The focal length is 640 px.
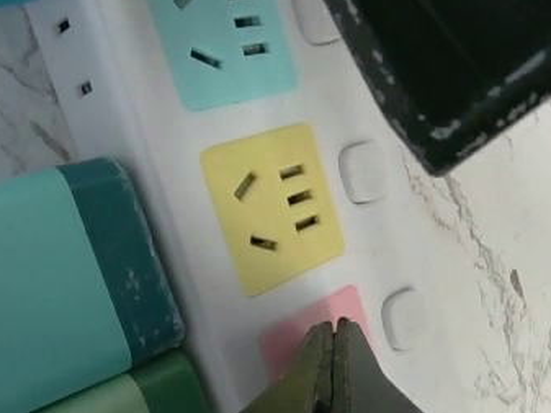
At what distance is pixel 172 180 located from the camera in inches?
5.29

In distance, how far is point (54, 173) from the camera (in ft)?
0.407

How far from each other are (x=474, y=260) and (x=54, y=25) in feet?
0.581

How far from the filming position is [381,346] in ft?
0.549

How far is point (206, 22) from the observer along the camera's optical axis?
0.143 metres

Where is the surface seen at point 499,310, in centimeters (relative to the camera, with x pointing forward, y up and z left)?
(26.0, -4.4, -9.4)

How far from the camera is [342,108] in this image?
16.7cm

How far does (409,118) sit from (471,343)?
203mm

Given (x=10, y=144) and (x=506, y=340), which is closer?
(x=10, y=144)

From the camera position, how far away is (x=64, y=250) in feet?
0.397

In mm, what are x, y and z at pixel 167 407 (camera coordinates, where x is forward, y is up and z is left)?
(129, -41, 22)

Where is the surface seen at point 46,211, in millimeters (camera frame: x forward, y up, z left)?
(120, -1, 41)

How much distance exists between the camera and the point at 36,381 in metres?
0.115

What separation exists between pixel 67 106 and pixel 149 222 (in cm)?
3.5

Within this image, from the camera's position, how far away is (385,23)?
0.216 ft

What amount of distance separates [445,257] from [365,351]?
12.8cm

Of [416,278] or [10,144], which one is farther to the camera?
[416,278]

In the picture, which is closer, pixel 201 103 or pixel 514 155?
pixel 201 103

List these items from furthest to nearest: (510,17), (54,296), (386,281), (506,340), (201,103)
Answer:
(506,340) > (386,281) > (201,103) > (54,296) > (510,17)

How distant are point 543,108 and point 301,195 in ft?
0.639

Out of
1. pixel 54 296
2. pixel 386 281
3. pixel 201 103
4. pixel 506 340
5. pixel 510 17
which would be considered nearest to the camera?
pixel 510 17

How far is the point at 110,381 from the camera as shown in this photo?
0.410 ft
